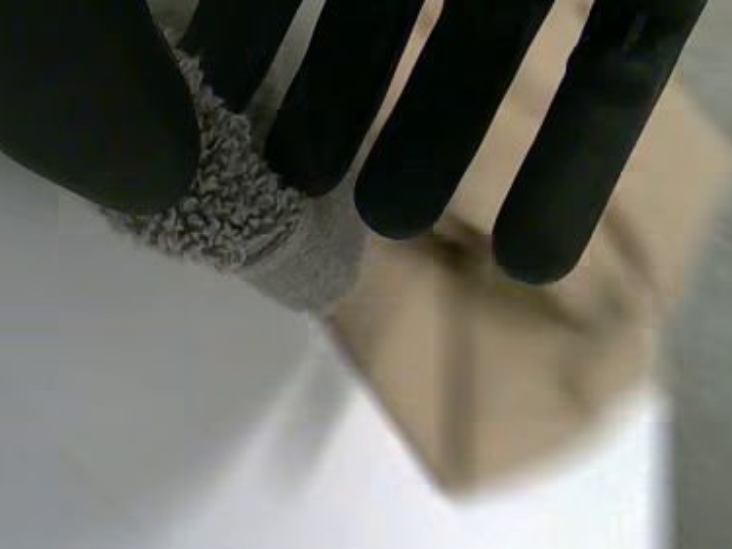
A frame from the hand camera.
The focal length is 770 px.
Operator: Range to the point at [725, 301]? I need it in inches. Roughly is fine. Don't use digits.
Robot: Twenty-six inches
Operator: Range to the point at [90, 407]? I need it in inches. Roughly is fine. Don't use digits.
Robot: Six inches
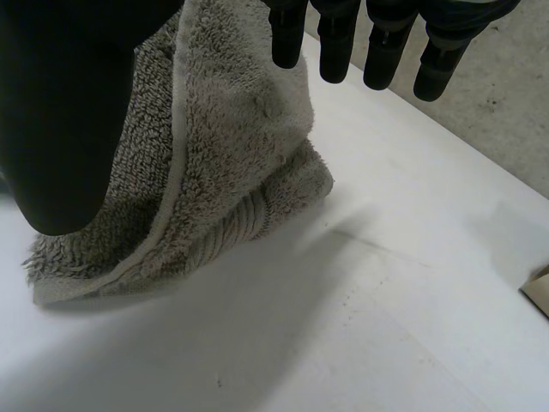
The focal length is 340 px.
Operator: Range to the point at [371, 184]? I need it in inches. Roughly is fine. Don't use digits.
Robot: Twelve inches
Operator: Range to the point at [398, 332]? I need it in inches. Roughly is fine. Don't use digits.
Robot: Seven inches
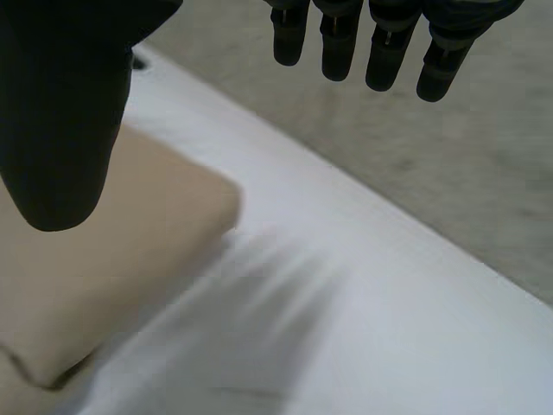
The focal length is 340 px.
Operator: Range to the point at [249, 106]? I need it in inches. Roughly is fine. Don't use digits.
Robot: Twenty-nine inches
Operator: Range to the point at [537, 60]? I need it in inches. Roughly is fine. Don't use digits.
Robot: Nineteen inches
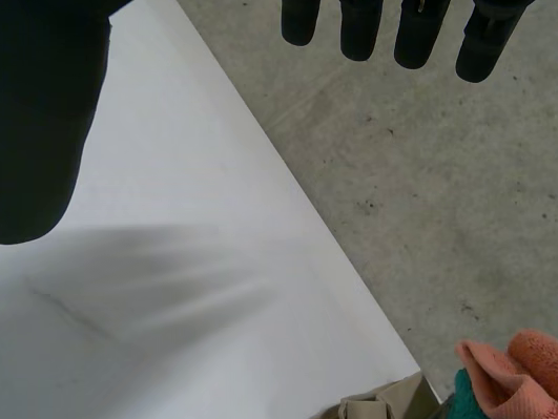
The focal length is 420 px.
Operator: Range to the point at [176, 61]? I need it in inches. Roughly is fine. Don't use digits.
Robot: Twenty-one inches
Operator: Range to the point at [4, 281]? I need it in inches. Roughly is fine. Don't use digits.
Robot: Seven inches
